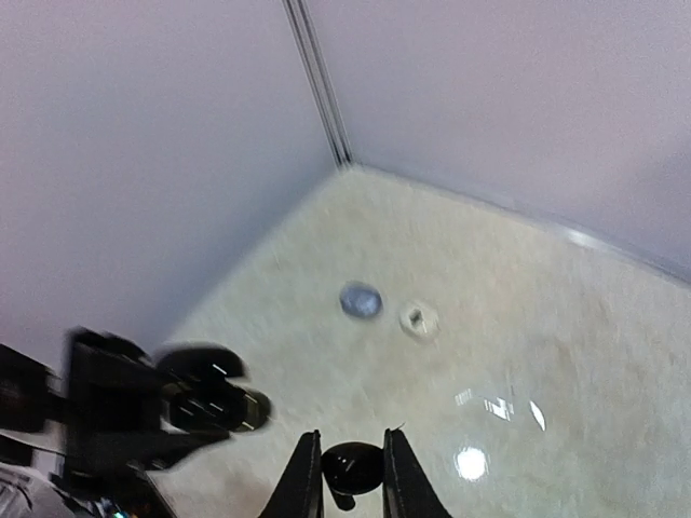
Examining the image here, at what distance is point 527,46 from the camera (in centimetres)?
40.0

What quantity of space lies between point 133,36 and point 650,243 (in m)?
0.870

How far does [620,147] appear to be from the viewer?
40.4 cm

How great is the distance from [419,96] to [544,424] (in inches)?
21.30

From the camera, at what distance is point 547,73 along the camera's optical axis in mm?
410

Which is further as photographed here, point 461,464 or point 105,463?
point 461,464

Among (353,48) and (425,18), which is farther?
(353,48)

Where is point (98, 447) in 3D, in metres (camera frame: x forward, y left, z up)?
(0.145, 0.130, -0.099)

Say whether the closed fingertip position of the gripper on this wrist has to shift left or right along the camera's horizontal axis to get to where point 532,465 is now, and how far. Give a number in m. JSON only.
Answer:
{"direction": "right", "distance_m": 0.214}

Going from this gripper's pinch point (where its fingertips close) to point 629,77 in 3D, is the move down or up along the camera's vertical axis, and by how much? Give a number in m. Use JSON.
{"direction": "up", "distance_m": 0.280}

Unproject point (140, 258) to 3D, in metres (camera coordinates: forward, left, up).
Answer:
(0.560, 0.350, -0.001)

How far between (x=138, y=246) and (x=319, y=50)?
1.637 feet

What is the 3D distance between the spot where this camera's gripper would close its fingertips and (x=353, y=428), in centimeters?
37.8

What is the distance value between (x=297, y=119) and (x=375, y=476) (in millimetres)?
730

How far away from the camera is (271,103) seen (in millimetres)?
661

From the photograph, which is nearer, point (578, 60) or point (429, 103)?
point (578, 60)

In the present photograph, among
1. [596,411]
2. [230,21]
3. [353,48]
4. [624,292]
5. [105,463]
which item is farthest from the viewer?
[353,48]

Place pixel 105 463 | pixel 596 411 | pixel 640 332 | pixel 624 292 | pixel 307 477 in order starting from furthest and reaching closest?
pixel 624 292 → pixel 640 332 → pixel 596 411 → pixel 105 463 → pixel 307 477

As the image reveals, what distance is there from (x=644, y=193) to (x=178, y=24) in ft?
2.491

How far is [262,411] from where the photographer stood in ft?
0.509

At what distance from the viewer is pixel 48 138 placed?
0.375 metres

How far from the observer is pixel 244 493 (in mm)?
401

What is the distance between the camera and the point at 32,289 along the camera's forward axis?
41.6cm

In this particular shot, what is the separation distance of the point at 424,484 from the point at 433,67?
0.594 meters

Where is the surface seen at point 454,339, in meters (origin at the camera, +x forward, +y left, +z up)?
(0.480, -0.146, -0.111)

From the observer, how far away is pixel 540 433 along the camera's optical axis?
0.364 m

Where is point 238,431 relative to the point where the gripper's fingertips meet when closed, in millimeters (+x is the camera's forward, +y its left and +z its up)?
(50, 49, -23)
